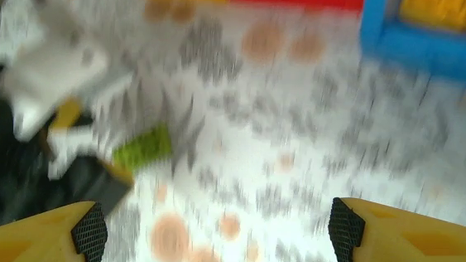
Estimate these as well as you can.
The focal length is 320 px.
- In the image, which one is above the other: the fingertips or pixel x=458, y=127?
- In the image, pixel x=458, y=127 is above the fingertips.
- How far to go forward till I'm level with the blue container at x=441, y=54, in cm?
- Approximately 10.4 centimeters.
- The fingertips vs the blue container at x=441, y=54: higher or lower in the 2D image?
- The fingertips are lower in the 2D image.
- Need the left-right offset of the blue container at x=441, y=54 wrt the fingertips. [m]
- Looks like 0.130 meters to the right.
